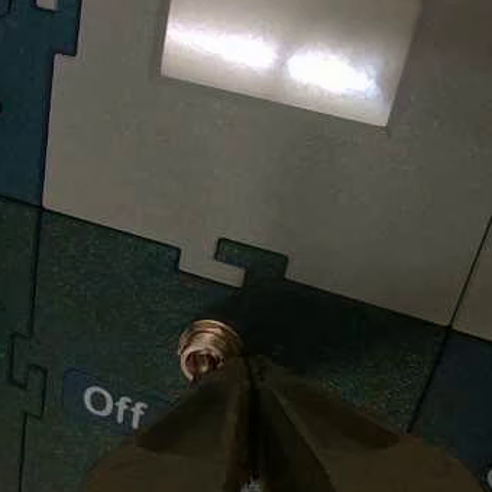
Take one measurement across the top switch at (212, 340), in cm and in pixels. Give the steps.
Real size ~ 1.5 cm
Edges: (179, 360), (233, 329)
Size in the image = sqrt((233 - 179)**2 + (360 - 329)**2) = 62 px
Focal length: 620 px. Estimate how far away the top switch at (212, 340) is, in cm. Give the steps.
Depth = focal length * real size / size in the image = 620 * 1.5 / 62 = 15.0 cm
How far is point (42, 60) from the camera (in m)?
0.14
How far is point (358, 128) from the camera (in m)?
0.12
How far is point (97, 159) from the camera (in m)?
0.14
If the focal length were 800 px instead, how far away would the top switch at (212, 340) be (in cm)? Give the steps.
Depth = focal length * real size / size in the image = 800 * 1.5 / 62 = 19.4 cm
